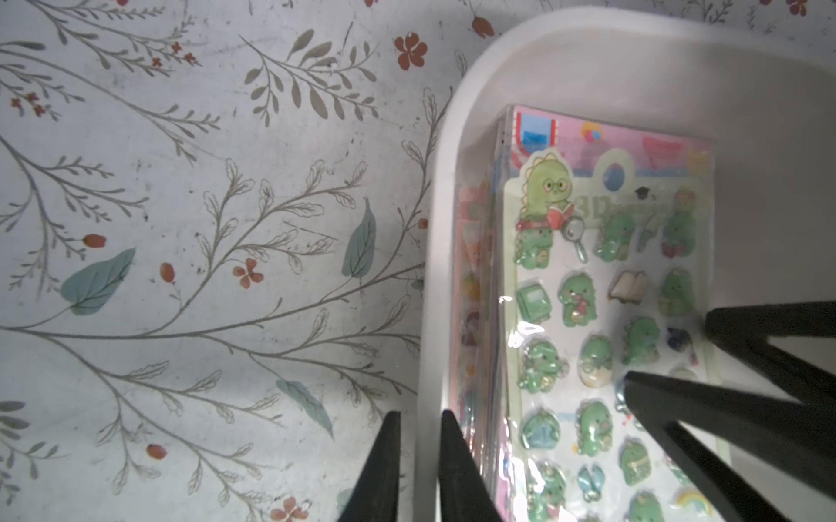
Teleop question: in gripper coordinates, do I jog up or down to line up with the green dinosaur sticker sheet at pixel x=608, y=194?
up
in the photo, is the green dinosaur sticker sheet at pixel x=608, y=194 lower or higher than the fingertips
higher
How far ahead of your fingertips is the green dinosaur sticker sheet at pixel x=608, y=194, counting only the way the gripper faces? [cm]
around 5.1 centimetres
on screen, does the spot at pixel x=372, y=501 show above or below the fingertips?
below
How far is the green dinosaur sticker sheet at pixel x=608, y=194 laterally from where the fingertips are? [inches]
right 2.9 inches
